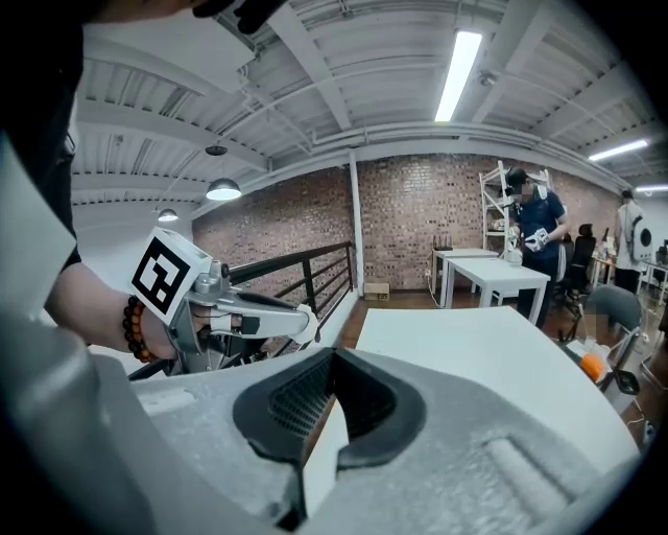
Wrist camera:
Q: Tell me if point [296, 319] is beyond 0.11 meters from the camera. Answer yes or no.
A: Yes
